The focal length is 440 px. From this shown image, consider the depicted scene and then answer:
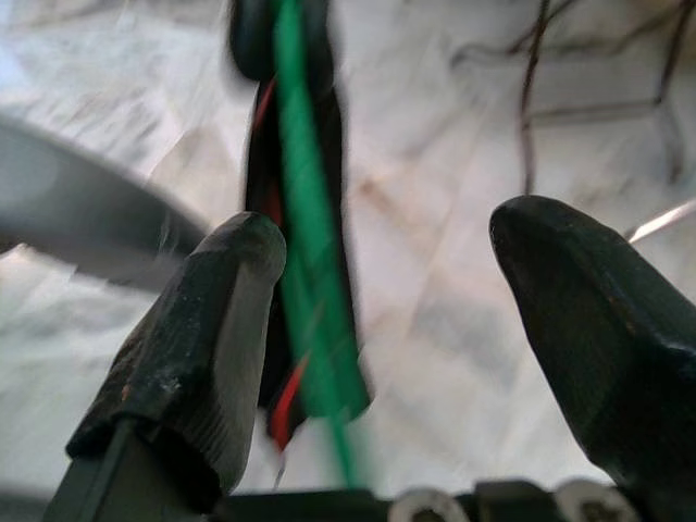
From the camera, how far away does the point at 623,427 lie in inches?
2.42

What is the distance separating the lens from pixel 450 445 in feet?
2.677

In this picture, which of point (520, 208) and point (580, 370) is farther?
point (520, 208)

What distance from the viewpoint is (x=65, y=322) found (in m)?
0.860

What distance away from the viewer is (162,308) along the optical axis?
6.3 centimetres

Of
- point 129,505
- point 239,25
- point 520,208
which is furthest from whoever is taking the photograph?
point 239,25

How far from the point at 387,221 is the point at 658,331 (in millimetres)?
923

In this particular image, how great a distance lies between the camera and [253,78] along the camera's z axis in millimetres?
159

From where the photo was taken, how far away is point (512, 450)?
2.644 feet

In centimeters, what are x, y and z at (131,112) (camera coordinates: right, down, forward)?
(-53.3, -34.7, 105.2)

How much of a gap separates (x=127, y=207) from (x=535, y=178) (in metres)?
0.970

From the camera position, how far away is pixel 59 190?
0.893 feet

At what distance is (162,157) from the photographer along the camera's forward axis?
3.251 feet

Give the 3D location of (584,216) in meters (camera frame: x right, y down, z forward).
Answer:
(0.043, -0.007, 0.081)

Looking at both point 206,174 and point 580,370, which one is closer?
point 580,370

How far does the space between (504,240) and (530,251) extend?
0.014m

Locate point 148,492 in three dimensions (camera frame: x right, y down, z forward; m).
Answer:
(-0.030, 0.036, 0.065)

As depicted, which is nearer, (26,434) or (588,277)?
(588,277)

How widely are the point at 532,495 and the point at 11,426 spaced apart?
1034mm

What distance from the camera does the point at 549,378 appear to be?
77 mm

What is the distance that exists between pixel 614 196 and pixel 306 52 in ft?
3.633

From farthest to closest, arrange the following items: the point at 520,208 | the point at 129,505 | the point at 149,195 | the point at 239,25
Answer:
the point at 149,195
the point at 239,25
the point at 520,208
the point at 129,505

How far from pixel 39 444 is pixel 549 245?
1.012m
